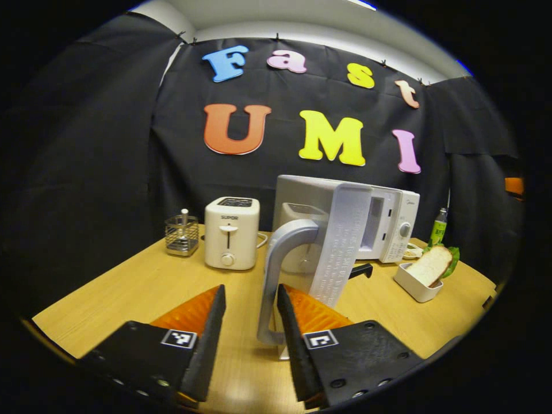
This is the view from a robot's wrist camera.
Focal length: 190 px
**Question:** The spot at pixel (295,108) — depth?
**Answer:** 77.8 centimetres

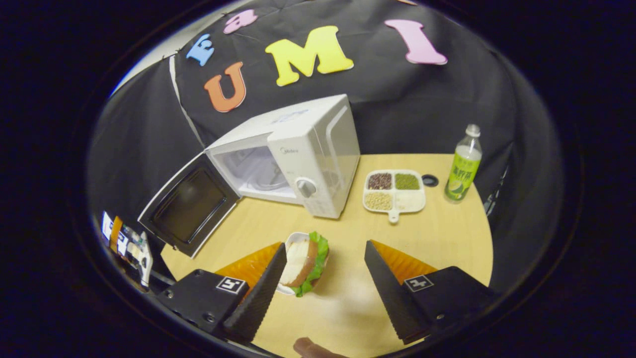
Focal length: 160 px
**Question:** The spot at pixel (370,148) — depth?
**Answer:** 62.4 centimetres

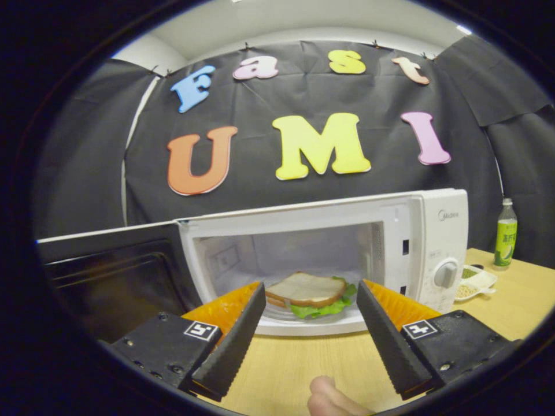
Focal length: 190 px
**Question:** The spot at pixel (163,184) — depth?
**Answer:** 62.6 centimetres

